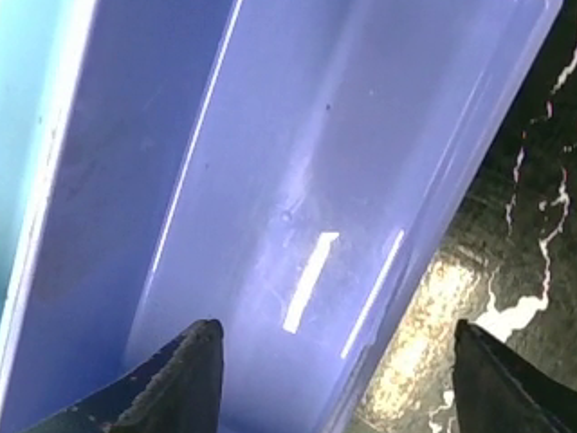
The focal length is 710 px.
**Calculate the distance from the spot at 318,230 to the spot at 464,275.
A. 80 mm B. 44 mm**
B. 44 mm

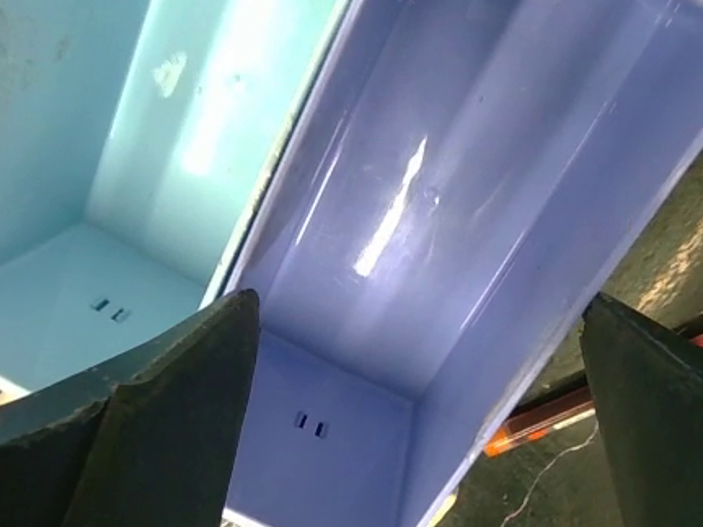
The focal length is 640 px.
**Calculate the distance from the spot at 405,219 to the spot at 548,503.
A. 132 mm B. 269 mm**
A. 132 mm

